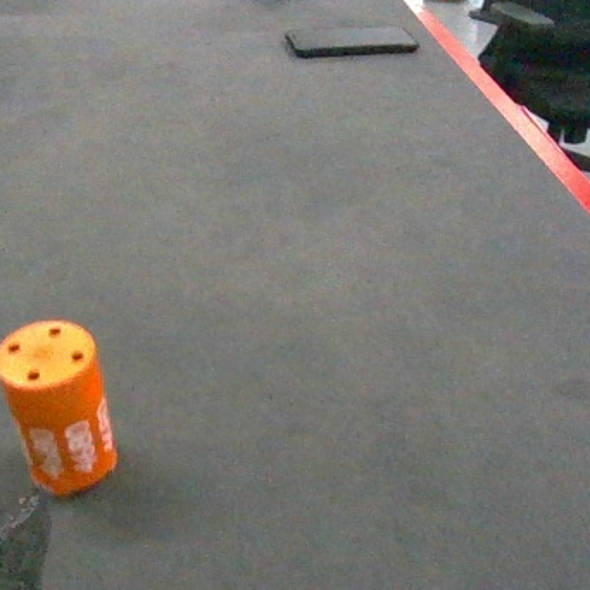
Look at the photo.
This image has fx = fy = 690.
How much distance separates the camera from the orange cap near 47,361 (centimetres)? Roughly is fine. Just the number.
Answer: 31
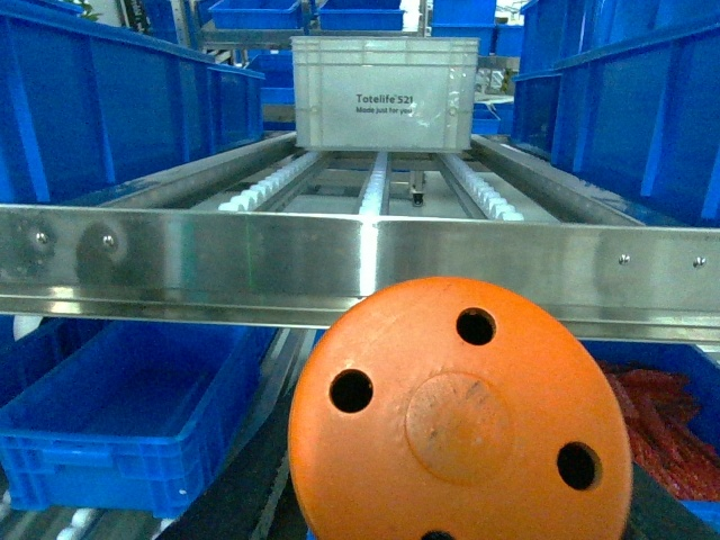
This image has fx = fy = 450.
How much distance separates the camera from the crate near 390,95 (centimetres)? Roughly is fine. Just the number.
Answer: 93
